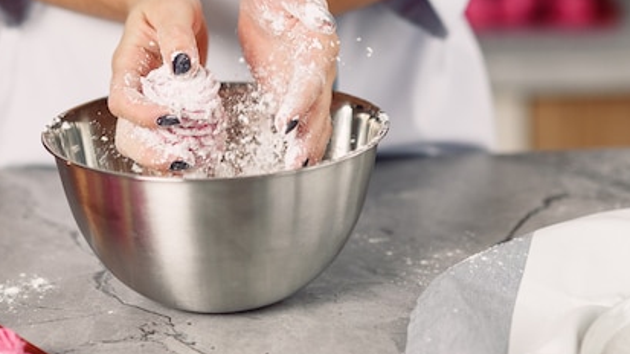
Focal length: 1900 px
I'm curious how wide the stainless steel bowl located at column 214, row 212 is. roughly 19 cm
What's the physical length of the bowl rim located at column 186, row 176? I'd put the bowl rim located at column 186, row 176 at 24 cm.
